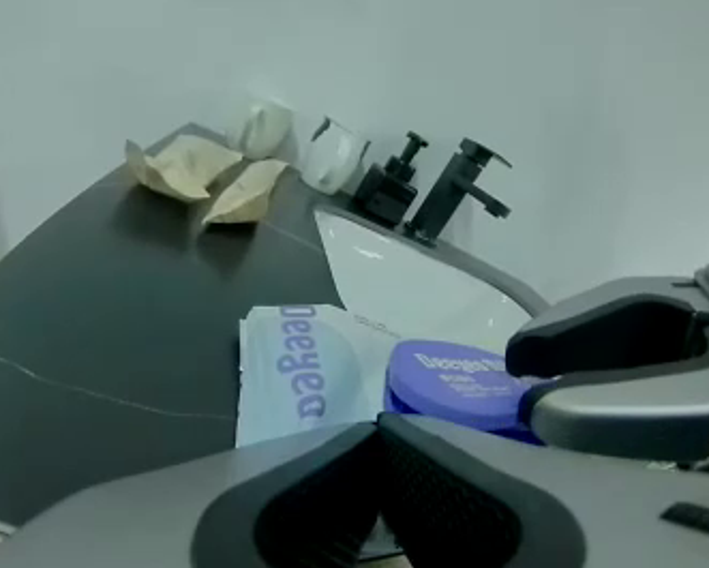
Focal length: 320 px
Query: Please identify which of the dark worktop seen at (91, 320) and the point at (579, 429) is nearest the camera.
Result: The point at (579, 429).
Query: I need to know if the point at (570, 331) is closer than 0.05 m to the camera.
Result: No.
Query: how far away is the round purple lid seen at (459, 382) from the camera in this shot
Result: ~0.138 m.
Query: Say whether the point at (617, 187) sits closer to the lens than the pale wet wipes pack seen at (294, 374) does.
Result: No.
